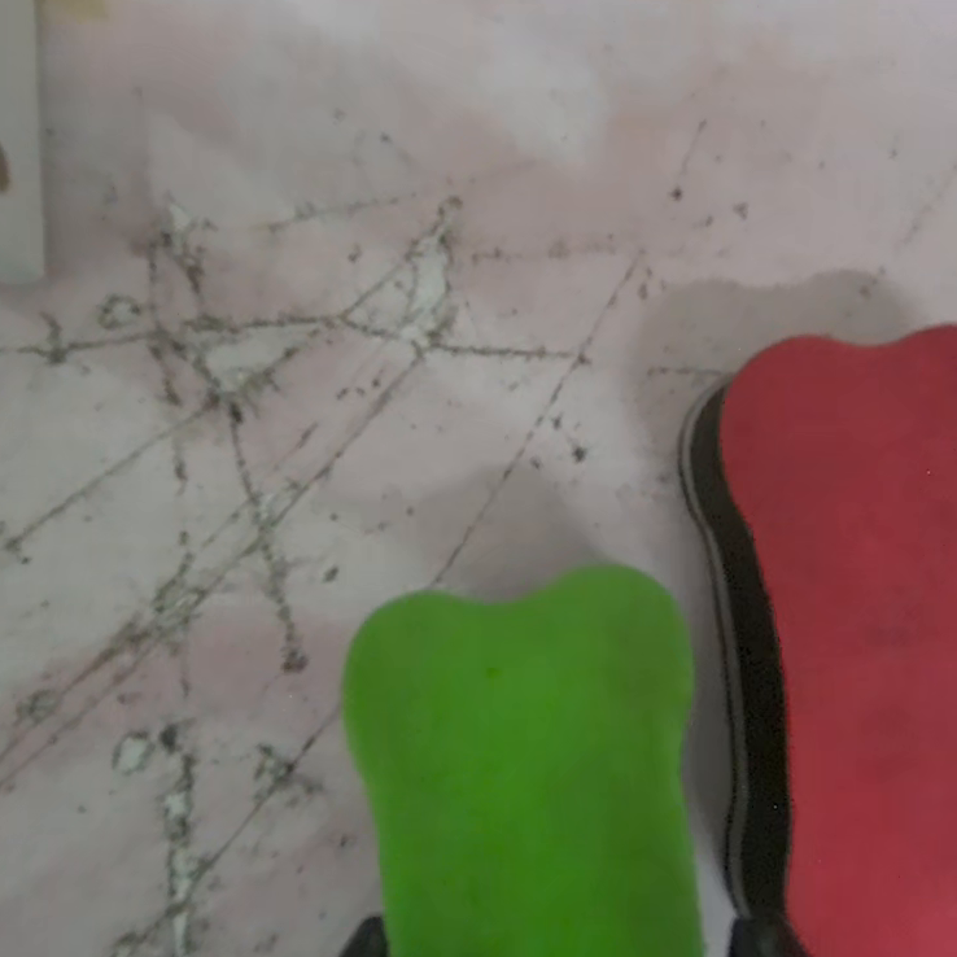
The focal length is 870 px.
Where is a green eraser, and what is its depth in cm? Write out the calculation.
Location: (514, 709)
Edges: (388, 938), (698, 917)
Size in the image = √((698 − 388)² + (938 − 917)²) = 311 px
Real size ≈ 3.0 cm
Distance from the camera = focal length × real size ÷ size in the image = 870 × 3.0 ÷ 311 = 8.4 cm
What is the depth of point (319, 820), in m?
0.107
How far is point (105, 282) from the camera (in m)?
0.109
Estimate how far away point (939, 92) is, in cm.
12.3
